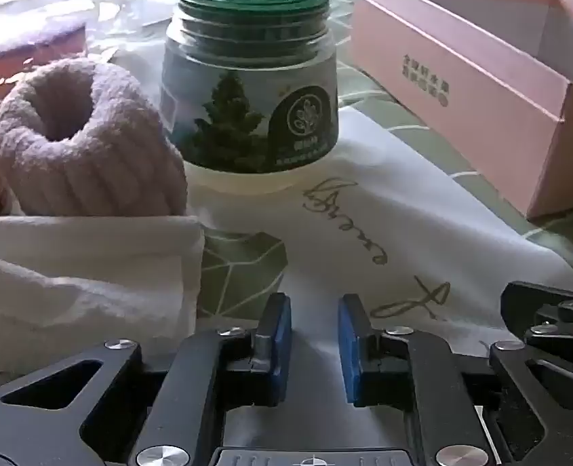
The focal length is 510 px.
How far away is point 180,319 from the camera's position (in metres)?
0.14

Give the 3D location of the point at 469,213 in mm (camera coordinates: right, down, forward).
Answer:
(80, -8, 212)

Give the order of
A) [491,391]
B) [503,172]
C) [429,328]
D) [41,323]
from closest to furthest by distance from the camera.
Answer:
[491,391]
[41,323]
[429,328]
[503,172]

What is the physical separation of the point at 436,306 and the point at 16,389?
0.449ft

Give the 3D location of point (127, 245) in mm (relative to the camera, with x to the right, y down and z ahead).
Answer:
(-46, 4, 144)

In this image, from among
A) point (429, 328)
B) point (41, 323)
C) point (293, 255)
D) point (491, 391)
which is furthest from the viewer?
point (293, 255)

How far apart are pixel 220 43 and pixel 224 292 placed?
0.303ft

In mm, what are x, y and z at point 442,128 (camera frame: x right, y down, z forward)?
(85, -56, 263)

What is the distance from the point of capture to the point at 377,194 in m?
0.22

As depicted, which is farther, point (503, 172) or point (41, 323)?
point (503, 172)

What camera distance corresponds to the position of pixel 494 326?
0.16 metres

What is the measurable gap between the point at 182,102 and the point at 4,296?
0.11m

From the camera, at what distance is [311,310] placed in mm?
168

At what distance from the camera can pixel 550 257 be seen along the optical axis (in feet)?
0.62

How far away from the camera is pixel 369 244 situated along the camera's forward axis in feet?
0.64

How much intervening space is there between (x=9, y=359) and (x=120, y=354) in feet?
0.20

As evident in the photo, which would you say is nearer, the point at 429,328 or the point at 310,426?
the point at 310,426

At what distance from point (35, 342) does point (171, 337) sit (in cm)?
3.8

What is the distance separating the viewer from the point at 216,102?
191mm

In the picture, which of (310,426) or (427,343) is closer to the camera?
(427,343)

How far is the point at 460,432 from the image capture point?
0.07 meters

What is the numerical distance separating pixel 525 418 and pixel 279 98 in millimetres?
153

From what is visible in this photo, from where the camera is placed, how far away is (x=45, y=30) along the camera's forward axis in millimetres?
248
